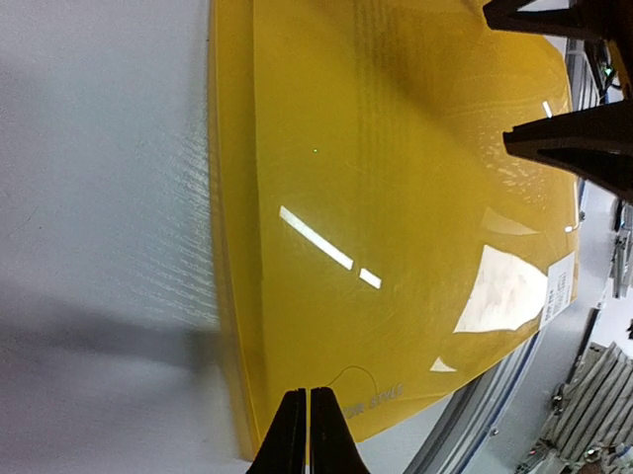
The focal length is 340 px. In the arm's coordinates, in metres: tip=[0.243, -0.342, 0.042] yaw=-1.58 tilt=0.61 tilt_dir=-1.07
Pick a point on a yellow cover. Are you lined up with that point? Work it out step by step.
Yellow cover: pixel (388, 246)
Spot straight below the gripper: (266, 364)
Gap right in the image ≈ 0.055 m
Gap up in the image ≈ 0.040 m
Image right, in the arm's axes = (cos(yaw), sin(yaw)) = (cos(-1.58), sin(-1.58)) = (-0.009, -1.000)
Image up, in the arm's axes = (-sin(yaw), cos(yaw)) = (1.000, -0.009)
Move = gap right · image right + gap up · image up = 0.055 · (-0.009, -1.000) + 0.040 · (1.000, -0.009) = (0.040, -0.055) m
Goal = tip + move = (0.243, -0.342) + (0.040, -0.055) = (0.283, -0.397) m
Distance to move = √(0.040² + (-0.055)²) = 0.068 m
Lined up (within 0.02 m)? 0.068 ≥ 0.02, so no
